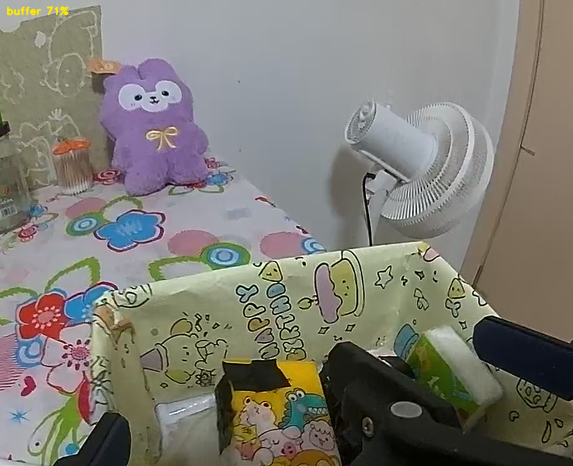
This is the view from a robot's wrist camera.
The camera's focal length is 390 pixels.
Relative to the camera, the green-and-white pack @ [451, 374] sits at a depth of 0.17 metres.
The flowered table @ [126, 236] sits 0.41 metres from the camera.
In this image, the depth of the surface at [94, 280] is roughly 0.34 metres.
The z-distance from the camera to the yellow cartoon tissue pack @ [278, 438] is 0.15 metres.
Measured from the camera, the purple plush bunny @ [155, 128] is 0.50 metres away.
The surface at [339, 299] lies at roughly 0.22 metres from the camera.
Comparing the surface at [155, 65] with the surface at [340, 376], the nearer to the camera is the surface at [340, 376].
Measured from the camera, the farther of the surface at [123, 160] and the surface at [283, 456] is the surface at [123, 160].
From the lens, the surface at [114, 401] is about 0.13 metres away.
